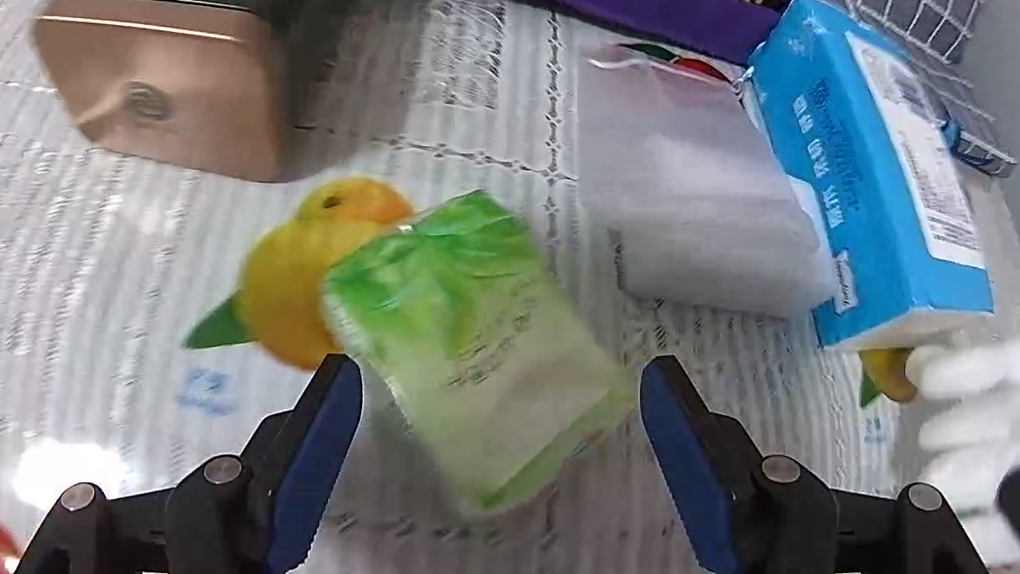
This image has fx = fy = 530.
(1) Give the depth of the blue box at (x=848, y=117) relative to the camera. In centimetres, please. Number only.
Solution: 17.9
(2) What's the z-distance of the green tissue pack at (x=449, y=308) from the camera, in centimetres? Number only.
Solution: 12.5
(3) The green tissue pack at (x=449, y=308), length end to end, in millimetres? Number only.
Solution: 72
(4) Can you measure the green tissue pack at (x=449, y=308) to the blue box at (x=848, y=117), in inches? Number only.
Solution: 6.9
